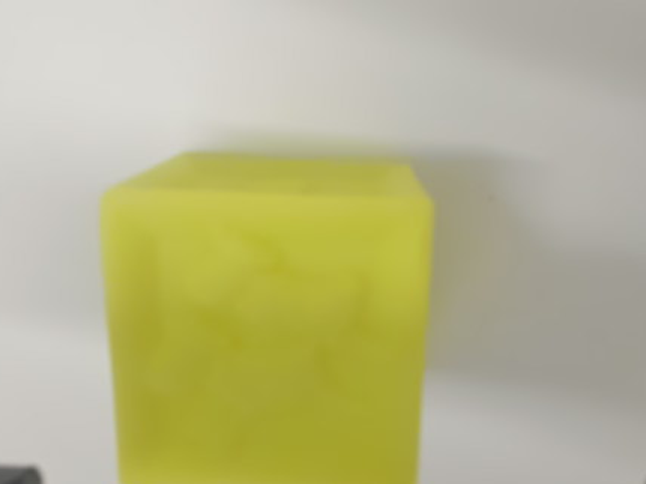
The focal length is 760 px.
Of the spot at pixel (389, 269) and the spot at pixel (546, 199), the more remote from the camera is the spot at pixel (546, 199).
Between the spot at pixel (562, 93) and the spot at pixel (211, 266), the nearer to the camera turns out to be the spot at pixel (211, 266).
